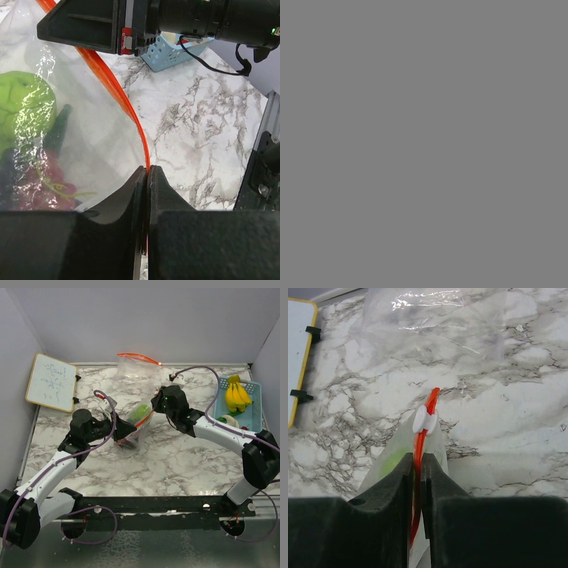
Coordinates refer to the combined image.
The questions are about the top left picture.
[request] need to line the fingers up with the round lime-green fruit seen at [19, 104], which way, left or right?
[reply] left
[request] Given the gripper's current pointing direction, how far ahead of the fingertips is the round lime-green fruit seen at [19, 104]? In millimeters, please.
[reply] about 117 millimeters
